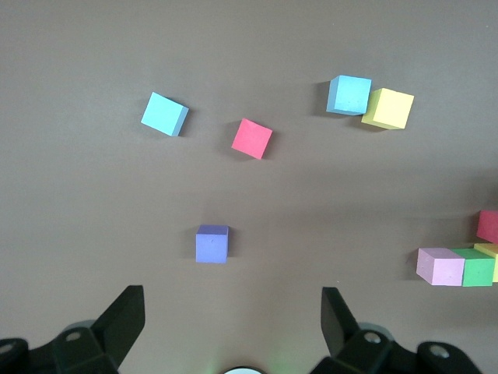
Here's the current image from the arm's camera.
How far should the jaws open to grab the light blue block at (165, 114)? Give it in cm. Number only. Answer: 6.9
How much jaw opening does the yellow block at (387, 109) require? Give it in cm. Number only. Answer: 7.4
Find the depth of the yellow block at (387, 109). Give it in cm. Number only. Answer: 55.1
